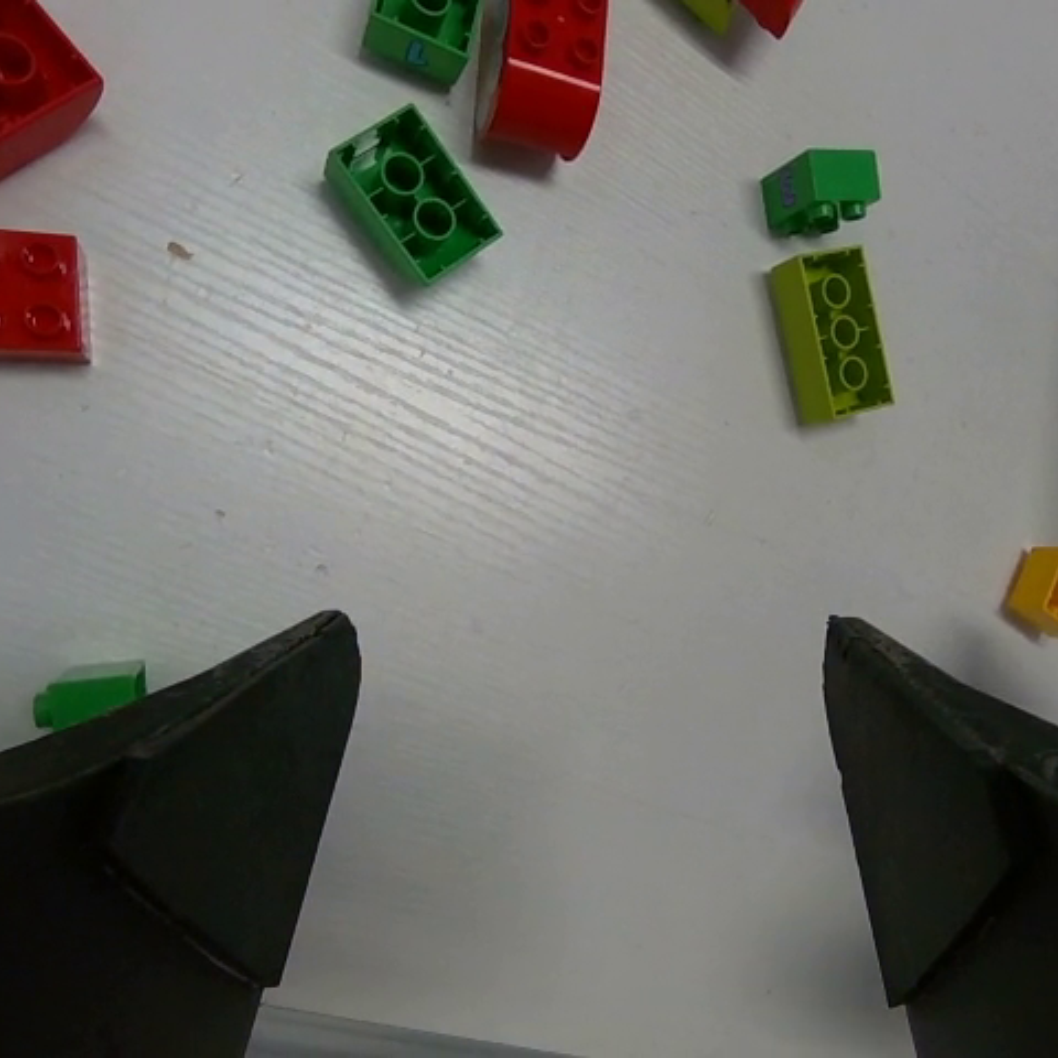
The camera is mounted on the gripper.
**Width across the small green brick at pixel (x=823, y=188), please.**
3.0 cm

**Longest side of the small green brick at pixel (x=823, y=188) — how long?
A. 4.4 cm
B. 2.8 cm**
A

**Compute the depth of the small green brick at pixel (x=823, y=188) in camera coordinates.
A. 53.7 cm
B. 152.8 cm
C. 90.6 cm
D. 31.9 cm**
D

